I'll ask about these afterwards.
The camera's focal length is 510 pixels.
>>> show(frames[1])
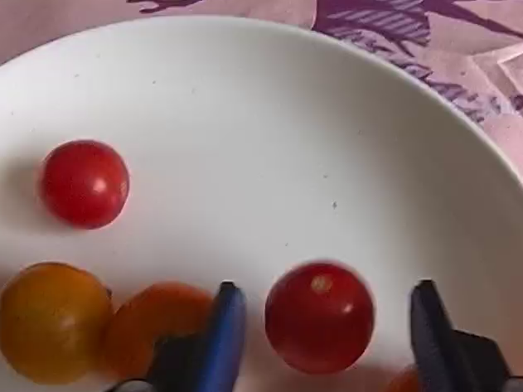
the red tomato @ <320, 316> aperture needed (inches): 1.1
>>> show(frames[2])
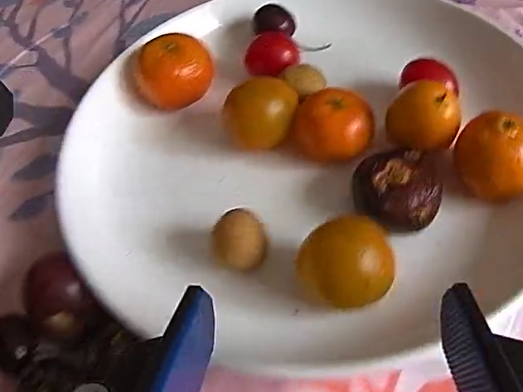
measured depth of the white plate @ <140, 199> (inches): 9.4
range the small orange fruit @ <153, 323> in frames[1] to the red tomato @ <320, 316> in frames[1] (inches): 1.7
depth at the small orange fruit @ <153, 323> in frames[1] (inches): 4.8
